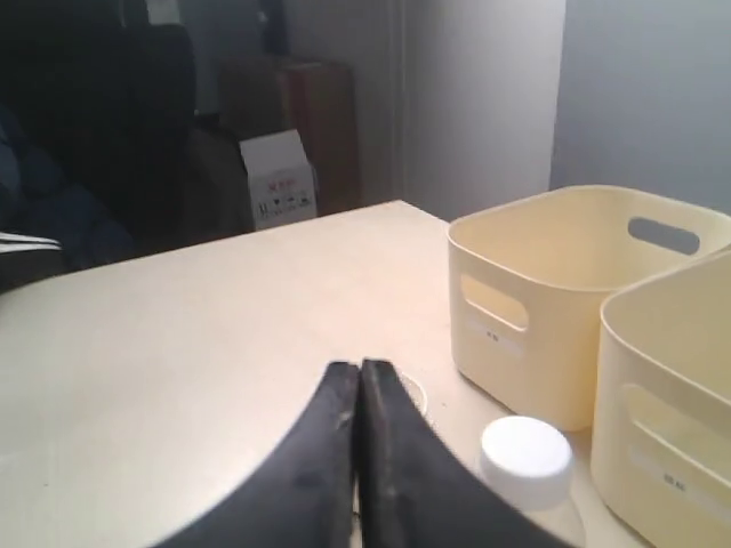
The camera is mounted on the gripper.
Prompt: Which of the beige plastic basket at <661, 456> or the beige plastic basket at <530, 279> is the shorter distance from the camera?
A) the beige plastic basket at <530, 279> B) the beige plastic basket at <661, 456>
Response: B

